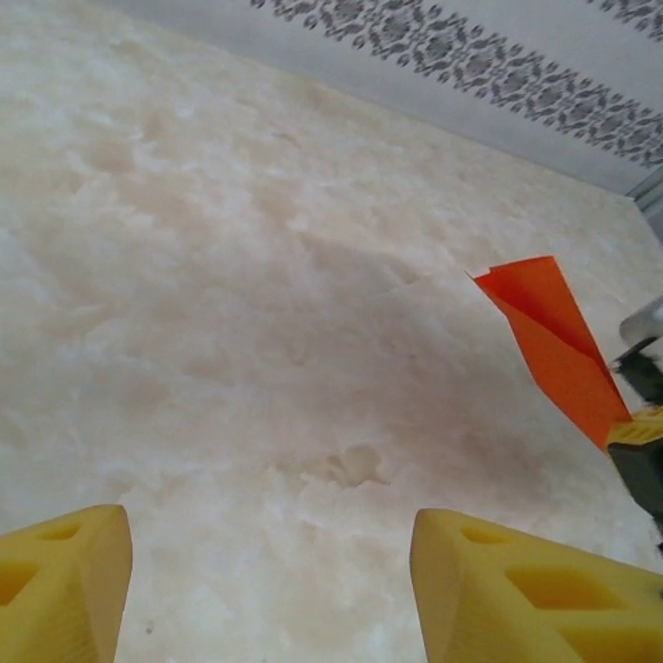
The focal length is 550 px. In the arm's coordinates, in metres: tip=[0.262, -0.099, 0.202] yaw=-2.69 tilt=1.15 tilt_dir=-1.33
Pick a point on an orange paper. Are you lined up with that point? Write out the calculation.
Orange paper: at (529, 289)
Spot straight below the gripper: (78, 654)
Offset right in the image ≈ 0.192 m
Offset up in the image ≈ 0.181 m
Image right, in the arm's axes = (cos(yaw), sin(yaw)) = (cos(-2.69), sin(-2.69)) = (-0.900, -0.436)
Image up, in the arm's axes = (-sin(yaw), cos(yaw)) = (0.436, -0.900)
Move = offset right × image right + offset up × image up = 0.192 × (-0.900, -0.436) + 0.181 × (0.436, -0.900) = (-0.094, -0.247) m
Goal = tip + move = (0.262, -0.099) + (-0.094, -0.247) = (0.168, -0.346) m
Length of the move = √((-0.094)² + (-0.247)²) = 0.264 m
Lined up (within 0.02 m)? 0.264 ≥ 0.02, so no
